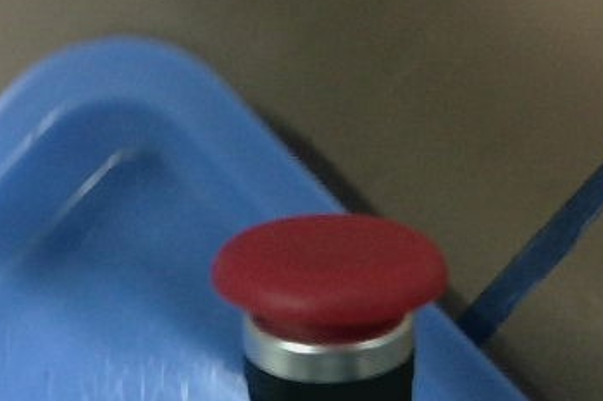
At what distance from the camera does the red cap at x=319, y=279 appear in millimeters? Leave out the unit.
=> 129
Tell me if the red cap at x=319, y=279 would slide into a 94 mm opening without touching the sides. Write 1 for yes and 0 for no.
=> 1
